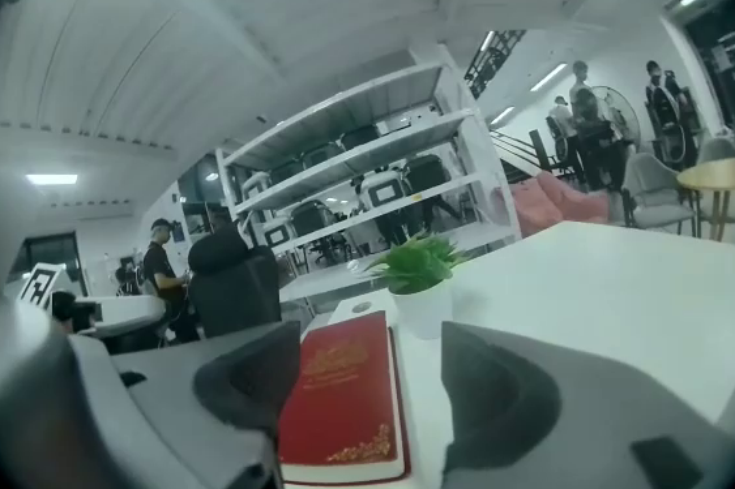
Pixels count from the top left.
> how wide the plant is? Reply in plain English.
A gripper closing on the plant needs an opening of about 78 mm.
> Report the point-to-point distance between the white pot at pixel (x=423, y=312) and the plant at pixel (x=419, y=264). Reply in plain English.
Going straight from the white pot at pixel (x=423, y=312) to the plant at pixel (x=419, y=264) covers 75 mm.
> The plant length? Reply in plain English.
From one end to the other, the plant is roughly 120 mm.
> From where this photo was taken, how far away is the white pot? Reply in plain English.
The z-distance from the camera to the white pot is 277 mm.
